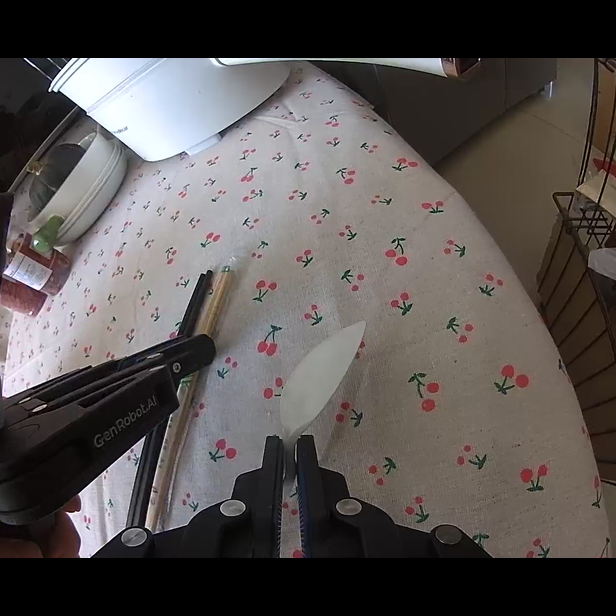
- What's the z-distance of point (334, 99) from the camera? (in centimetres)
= 26.1
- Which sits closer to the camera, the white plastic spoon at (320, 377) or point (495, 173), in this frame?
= white plastic spoon at (320, 377)
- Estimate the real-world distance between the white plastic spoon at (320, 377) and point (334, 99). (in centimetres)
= 26.6
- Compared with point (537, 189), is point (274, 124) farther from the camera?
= No
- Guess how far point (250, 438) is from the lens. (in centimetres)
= 15.4
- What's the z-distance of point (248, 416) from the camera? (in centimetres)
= 16.0
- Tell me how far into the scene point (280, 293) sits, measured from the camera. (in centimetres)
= 18.7
